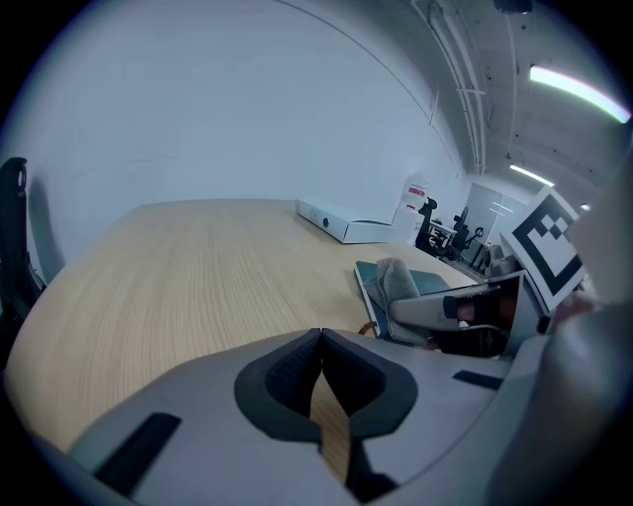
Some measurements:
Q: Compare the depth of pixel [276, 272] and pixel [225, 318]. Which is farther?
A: pixel [276, 272]
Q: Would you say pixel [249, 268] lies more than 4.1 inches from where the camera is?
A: yes
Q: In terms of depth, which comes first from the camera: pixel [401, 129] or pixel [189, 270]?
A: pixel [189, 270]
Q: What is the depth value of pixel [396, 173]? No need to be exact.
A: about 54 inches
